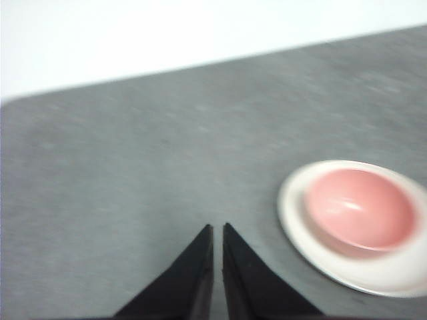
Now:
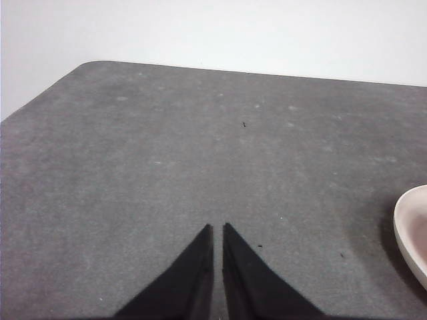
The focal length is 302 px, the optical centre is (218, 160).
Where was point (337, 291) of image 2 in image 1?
hidden
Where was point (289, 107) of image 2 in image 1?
[199, 108]
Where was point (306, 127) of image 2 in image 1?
[215, 127]
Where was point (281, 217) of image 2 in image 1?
hidden
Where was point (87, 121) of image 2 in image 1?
[24, 183]
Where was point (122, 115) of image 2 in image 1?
[54, 166]
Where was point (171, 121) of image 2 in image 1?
[101, 158]
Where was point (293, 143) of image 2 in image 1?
[207, 150]
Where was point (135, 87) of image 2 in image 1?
[55, 127]
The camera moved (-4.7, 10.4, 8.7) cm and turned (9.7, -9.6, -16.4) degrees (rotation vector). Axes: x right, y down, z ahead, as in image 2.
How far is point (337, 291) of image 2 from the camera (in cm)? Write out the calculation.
Same point in image 1: hidden, so can't triangulate
Depth by eye ≈ 24.1 cm
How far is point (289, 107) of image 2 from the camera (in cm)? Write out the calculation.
Same point in image 1: (199, 108)
Lens distortion: small
With the camera's turn undone = (199, 108) rotated by (-9.7, 9.6, 16.4) degrees = (257, 163)
Shift in y = 163 - 107 = 56 px
Pixels from centre = 163 - 160 = 3 px
Depth = (focal length · move down - pixels from centre · move ahead) / shift = (302 · 10.4 - 3 · 8.7) / 56 = (3140.8 - 26.1) / 56 = 3114.7 / 56 = 55.6 cm
